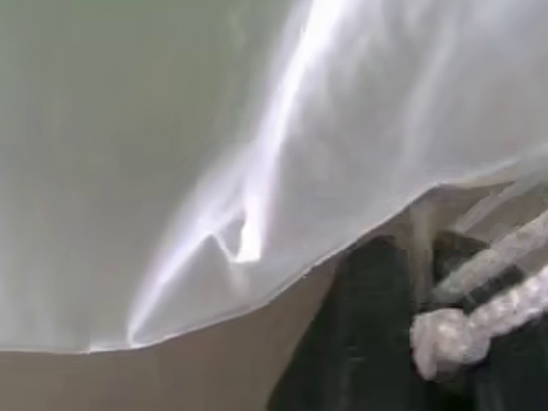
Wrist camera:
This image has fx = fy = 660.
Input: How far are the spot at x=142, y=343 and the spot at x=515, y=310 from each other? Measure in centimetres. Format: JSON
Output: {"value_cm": 4.8}
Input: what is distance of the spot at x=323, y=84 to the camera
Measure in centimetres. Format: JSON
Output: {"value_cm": 6.9}
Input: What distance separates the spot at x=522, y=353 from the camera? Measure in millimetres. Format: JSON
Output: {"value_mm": 62}
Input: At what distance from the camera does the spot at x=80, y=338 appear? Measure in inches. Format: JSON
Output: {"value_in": 3.5}
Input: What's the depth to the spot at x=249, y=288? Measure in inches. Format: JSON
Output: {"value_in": 3.2}
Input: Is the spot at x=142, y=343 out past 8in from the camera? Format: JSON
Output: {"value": false}
